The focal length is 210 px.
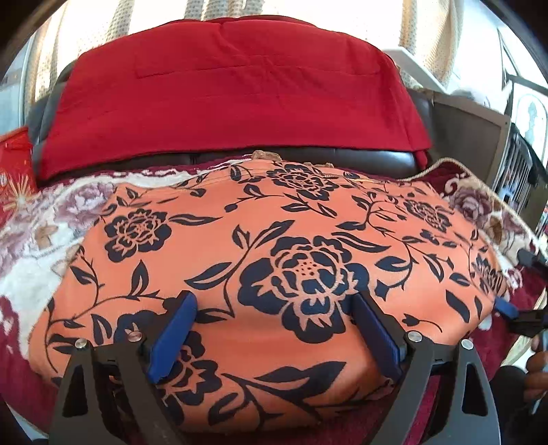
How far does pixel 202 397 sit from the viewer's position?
66mm

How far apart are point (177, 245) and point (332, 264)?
109mm

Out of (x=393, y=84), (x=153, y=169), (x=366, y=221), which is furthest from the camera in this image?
(x=393, y=84)

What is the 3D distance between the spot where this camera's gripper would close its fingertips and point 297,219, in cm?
5.6

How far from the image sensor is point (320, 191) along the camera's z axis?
209 millimetres

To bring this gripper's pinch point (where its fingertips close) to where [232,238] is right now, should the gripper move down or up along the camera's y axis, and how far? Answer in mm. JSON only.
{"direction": "up", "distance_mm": 32}

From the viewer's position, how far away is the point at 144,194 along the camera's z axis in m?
0.216

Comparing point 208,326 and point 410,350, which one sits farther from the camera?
point 208,326

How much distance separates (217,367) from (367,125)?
62.0cm

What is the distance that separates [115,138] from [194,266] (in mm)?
463

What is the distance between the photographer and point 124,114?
0.348 m

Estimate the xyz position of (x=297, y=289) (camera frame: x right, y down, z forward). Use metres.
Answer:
(0.012, 0.029, 0.110)

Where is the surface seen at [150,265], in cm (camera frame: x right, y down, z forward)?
(-8.8, 2.2, 13.1)

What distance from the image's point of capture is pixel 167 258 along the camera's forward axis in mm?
136

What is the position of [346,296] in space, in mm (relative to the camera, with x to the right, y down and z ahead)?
(40, 34, 109)

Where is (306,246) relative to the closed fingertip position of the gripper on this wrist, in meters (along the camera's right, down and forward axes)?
(0.021, -0.027, 0.004)

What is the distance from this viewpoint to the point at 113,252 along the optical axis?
0.138 m

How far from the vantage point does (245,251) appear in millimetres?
134

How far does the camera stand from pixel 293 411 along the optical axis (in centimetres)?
6.5

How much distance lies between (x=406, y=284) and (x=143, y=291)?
0.569 ft

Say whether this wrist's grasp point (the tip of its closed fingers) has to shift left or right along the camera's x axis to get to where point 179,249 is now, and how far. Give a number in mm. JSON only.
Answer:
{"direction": "left", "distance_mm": 68}

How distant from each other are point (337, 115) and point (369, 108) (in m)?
0.124

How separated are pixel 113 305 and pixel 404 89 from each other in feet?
2.812

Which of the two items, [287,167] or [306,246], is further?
[287,167]

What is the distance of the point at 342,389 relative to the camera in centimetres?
7.1

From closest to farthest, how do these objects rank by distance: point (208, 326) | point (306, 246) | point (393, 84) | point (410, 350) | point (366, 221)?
1. point (410, 350)
2. point (208, 326)
3. point (306, 246)
4. point (366, 221)
5. point (393, 84)

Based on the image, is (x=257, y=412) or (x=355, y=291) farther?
(x=355, y=291)
